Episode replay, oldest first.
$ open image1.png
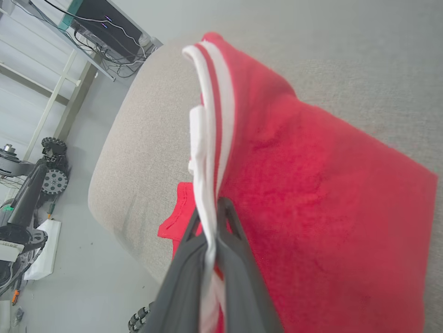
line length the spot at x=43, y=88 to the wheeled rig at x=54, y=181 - 2.8 ft
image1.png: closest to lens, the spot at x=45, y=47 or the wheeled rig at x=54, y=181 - the wheeled rig at x=54, y=181
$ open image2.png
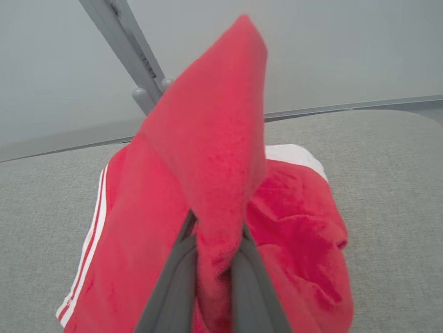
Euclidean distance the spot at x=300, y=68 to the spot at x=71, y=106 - 1.7 ft
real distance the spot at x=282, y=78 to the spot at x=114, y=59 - 1.1 ft
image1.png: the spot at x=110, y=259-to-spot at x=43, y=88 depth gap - 2.7 ft
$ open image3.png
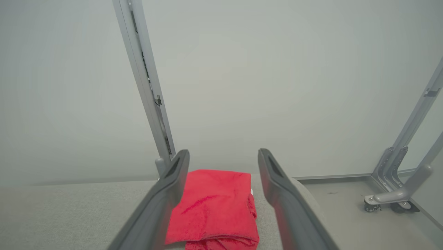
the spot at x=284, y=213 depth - 0.2 ft
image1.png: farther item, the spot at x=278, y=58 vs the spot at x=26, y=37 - the spot at x=26, y=37
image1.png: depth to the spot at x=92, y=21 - 4.1 ft
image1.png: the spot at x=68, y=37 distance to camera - 4.3 ft
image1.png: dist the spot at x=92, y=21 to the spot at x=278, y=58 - 4.6 ft
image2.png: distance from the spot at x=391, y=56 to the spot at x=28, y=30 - 2.2 ft
